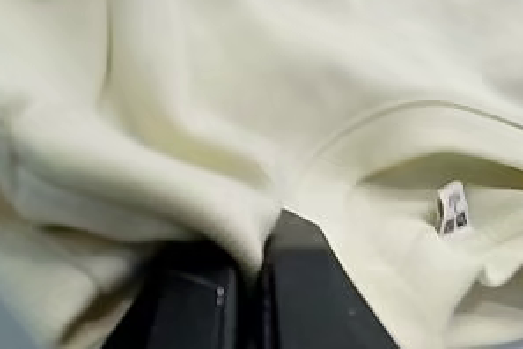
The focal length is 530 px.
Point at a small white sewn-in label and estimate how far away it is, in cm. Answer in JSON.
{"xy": [455, 219], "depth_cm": 15.7}
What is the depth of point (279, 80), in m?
0.143
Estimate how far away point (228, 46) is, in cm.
13.9
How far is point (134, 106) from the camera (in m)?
0.102
